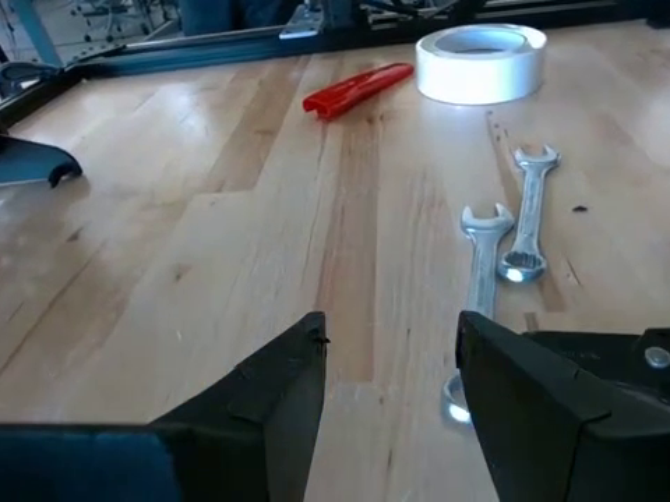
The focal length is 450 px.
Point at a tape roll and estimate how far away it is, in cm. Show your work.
Pixel: (480, 60)
Endpoints: (416, 64), (542, 64)
Size in pixels = 542 - 416 = 126 px
Physical size ≈ 10.7 cm
Depth = focal length × physical size / size in pixels = 450 × 10.7 / 126 = 38.2 cm
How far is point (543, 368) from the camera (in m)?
0.075
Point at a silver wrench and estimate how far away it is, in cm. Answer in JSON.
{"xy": [486, 230], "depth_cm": 24.8}
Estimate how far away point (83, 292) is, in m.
0.251
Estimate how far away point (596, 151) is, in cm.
30.6
